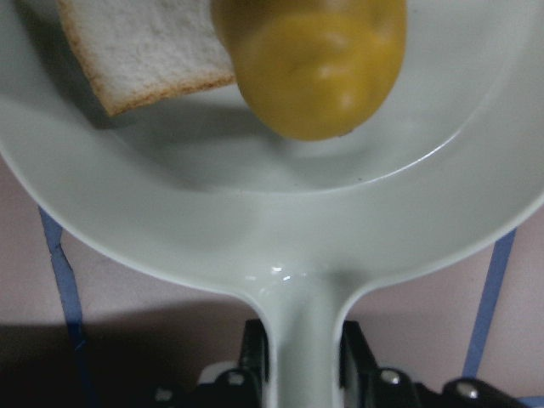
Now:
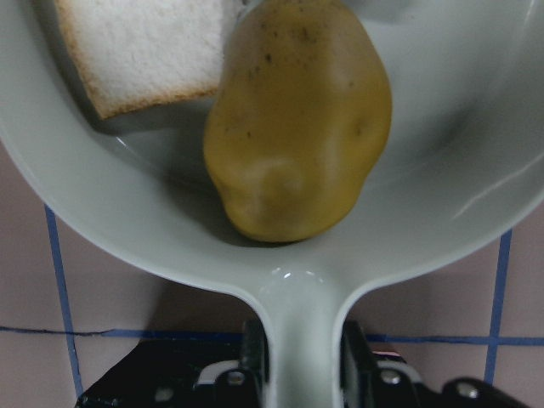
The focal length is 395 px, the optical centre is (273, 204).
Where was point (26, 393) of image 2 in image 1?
out of view
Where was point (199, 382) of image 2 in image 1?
on the gripper
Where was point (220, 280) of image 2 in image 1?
moved
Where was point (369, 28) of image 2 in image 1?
out of view
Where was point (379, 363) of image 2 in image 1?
on the gripper
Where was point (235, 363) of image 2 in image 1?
on the gripper
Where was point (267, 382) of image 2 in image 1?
moved
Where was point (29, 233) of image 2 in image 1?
out of view
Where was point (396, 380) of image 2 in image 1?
on the gripper
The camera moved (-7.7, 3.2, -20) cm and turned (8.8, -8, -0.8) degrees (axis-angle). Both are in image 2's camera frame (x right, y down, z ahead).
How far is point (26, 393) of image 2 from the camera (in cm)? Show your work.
In image 1: out of view, so can't triangulate
Depth by eye ≈ 49.5 cm
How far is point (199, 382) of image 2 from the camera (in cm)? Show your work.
In image 1: it moves with the camera, so can't triangulate
Depth by eye ≈ 11.4 cm
